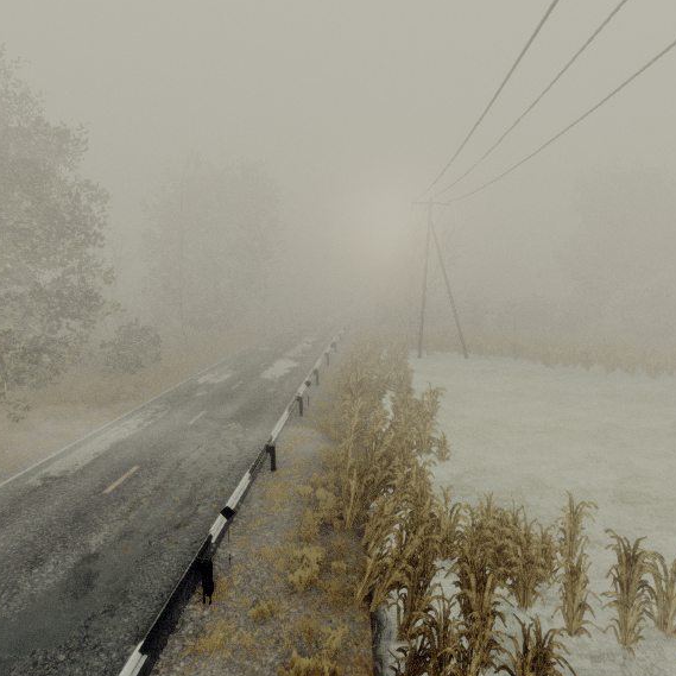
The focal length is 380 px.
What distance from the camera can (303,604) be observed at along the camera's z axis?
24.7 ft

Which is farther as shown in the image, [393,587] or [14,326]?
[14,326]

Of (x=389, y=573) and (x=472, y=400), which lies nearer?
(x=389, y=573)

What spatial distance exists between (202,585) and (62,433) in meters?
12.3

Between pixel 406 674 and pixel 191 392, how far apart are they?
17.3 m

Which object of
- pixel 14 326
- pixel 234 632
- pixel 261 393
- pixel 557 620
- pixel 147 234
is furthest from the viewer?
pixel 147 234

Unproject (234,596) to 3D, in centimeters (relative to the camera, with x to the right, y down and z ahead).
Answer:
(-203, 510, 774)

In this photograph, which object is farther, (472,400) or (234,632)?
(472,400)

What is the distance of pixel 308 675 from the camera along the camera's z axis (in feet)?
20.1

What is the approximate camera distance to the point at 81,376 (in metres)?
24.8

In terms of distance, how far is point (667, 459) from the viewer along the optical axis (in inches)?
547

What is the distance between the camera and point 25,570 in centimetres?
822

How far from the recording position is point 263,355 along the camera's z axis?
29.9 m

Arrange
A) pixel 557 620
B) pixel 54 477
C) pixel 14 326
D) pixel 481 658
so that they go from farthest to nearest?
pixel 14 326
pixel 54 477
pixel 557 620
pixel 481 658

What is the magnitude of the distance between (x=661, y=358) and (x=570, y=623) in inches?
892

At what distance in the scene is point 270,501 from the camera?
1081 centimetres

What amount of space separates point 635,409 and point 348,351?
65.2 ft

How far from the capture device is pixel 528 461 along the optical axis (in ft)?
46.3

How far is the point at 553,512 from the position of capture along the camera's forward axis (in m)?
11.0

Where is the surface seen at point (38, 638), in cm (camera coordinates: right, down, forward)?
(-501, 504, 672)
